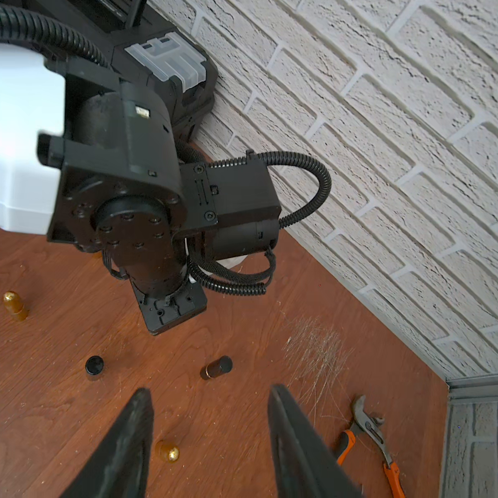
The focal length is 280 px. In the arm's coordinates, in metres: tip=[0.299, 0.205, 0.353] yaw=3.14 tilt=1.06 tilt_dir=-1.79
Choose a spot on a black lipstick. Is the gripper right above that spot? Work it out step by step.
Black lipstick: pixel (216, 367)
Where the gripper would land: (121, 423)
Error right in the picture ≈ 0.109 m
Error up in the picture ≈ 0.062 m
Picture right, in the arm's axes = (cos(yaw), sin(yaw)) = (cos(3.14), sin(3.14)) = (-1.000, 0.002)
Picture up, in the arm's axes = (-sin(yaw), cos(yaw)) = (-0.002, -1.000)
Move = error right × picture right + error up × picture up = 0.109 × (-1.000, 0.002) + 0.062 × (-0.002, -1.000) = (-0.109, -0.062) m
New position = tip + move = (0.299, 0.205) + (-0.109, -0.062) = (0.190, 0.143) m
Length of the move = √((-0.109)² + (-0.062)²) = 0.125 m
Lined up (within 0.02 m)? 0.125 ≥ 0.02, so no
